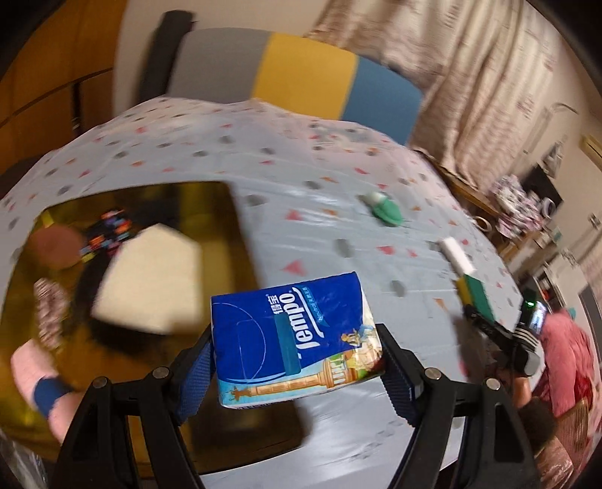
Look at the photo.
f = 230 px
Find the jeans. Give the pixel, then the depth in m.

Not found.

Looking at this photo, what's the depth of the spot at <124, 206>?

About 0.219 m.

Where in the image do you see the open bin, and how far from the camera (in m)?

<124, 271>, 0.161 m

